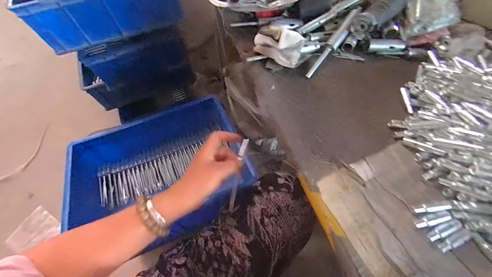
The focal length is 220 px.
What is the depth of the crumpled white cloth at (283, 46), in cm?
38.4
